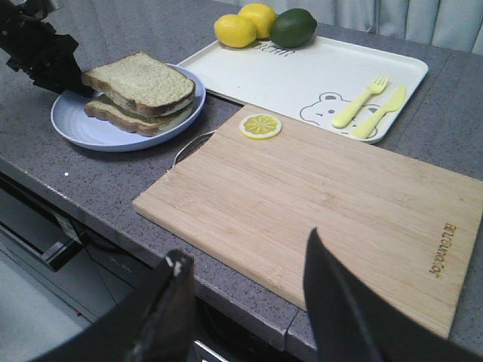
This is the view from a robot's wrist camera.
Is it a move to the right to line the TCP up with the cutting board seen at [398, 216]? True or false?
true
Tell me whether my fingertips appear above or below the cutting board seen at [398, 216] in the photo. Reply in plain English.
In the photo, the fingertips are below the cutting board seen at [398, 216].
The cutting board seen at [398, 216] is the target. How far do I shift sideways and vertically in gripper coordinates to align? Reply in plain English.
To center the cutting board seen at [398, 216] on the tool axis, the gripper moves 16.1 cm to the right and 10.9 cm down.
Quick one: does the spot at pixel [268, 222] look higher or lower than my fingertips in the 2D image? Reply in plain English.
The spot at pixel [268, 222] is higher in the 2D image.
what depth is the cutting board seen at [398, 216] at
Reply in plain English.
The cutting board seen at [398, 216] has a depth from the camera of 38.9 cm.
